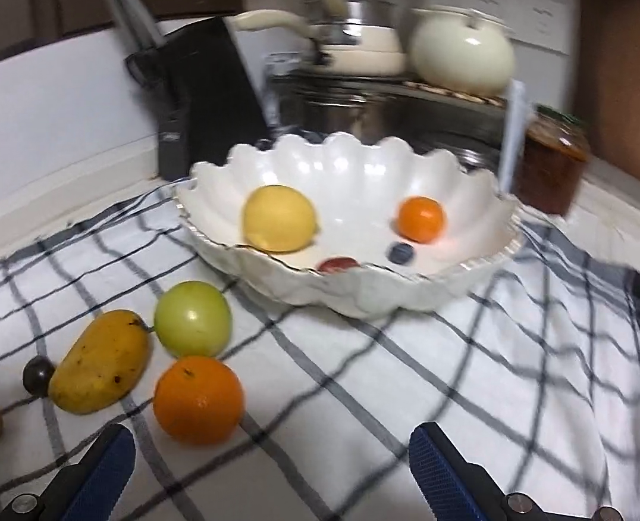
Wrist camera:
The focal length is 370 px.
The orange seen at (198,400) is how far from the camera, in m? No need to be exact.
roughly 0.15 m
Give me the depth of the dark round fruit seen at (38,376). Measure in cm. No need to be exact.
roughly 17 cm
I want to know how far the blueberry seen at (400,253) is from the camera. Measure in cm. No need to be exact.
roughly 29 cm
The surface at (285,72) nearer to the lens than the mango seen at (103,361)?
nope
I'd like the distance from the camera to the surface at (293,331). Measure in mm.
roughly 241 mm
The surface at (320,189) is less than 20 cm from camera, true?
nope
